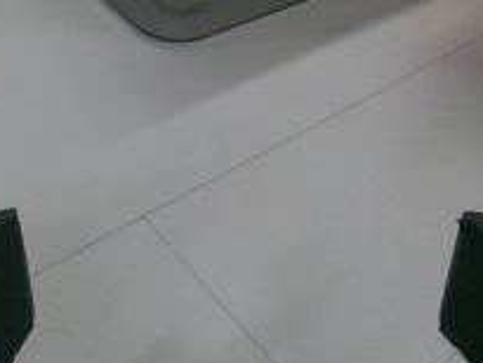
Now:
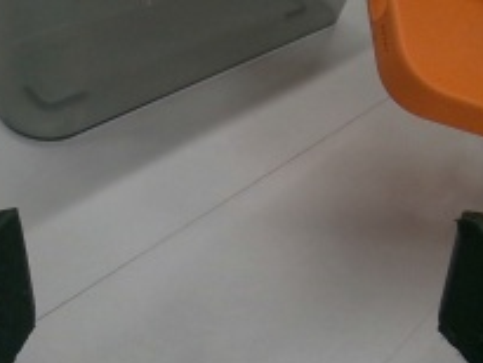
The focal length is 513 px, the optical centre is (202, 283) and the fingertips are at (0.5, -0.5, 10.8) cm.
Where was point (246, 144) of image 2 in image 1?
[379, 52]
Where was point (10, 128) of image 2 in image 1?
[139, 29]
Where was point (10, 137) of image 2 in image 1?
[137, 39]
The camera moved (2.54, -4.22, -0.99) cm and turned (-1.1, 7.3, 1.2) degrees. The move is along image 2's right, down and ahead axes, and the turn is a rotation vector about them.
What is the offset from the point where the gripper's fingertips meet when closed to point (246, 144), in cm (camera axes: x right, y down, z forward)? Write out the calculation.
Match in image 1: (379, 52)
Lens distortion: small
Corrected for the turn = (379, 52) rotated by (1.1, -7.3, -1.2) degrees = (305, 45)
Disparity in y = 45 - 144 = -99 px
Pixels from centre = 45 - 283 = -238 px
Depth = (focal length × move down - pixels from centre × move ahead) / disparity = (513 × (-4.22) - (-238) × (-0.99)) / (-99) = (-2164.86 - 235.62) / (-99) = -2400.48 / (-99) = 24.2 cm
Right of the camera = (x - centre x) × depth / focal length = (246 - 202) × 24.2 / 513 = 2.1 cm
Down from the camera = (y - centre y) × depth / focal length = (144 - 283) × 24.2 / 513 = -6.6 cm
Offset = (right, down, depth) - fingertips = (2.1, -6.6, 24.2) - (0.5, -0.5, 10.8) = (1.6, -6.1, 13.4) cm
Would the fingertips close on that exact spot? no
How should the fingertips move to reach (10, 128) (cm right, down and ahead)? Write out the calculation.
Match in image 1: (139, 29)
Lens distortion: small
Corrected for the turn = (139, 29) rotated by (1.1, -7.3, -1.2) degrees = (65, 12)
Disparity in y = 12 - 128 = -116 px
Pixels from centre = 12 - 283 = -271 px
Depth = (focal length × move down - pixels from centre × move ahead) / disparity = (513 × (-4.22) - (-271) × (-0.99)) / (-116) = (-2164.86 - 268.29) / (-116) = -2433.15 / (-116) = 21.0 cm
Right of the camera = (x - centre x) × depth / focal length = (10 - 202) × 21.0 / 513 = -7.9 cm
Down from the camera = (y - centre y) × depth / focal length = (128 - 283) × 21.0 / 513 = -6.3 cm
Offset = (right, down, depth) - fingertips = (-7.9, -6.3, 21.0) - (0.5, -0.5, 10.8) = (-8.4, -5.8, 10.2) cm
Would the fingertips close on that exact spot? no
